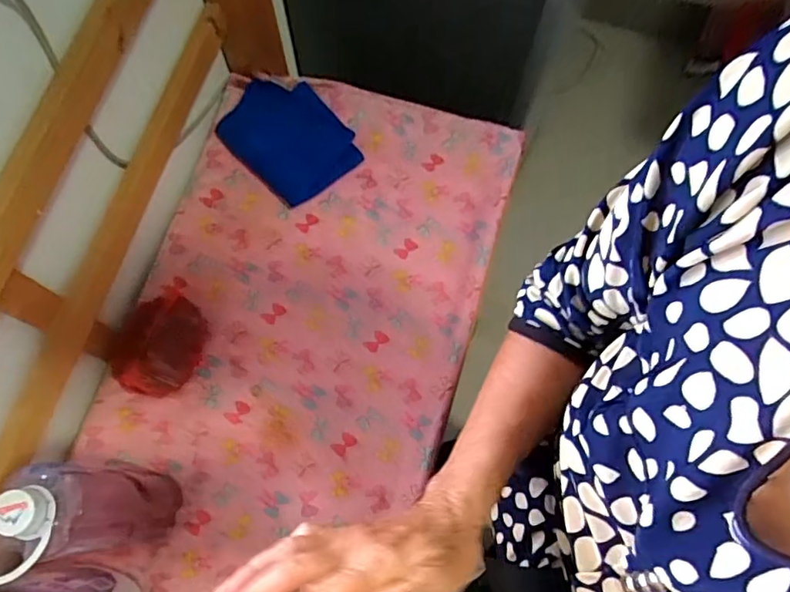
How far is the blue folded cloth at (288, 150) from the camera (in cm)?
84.5
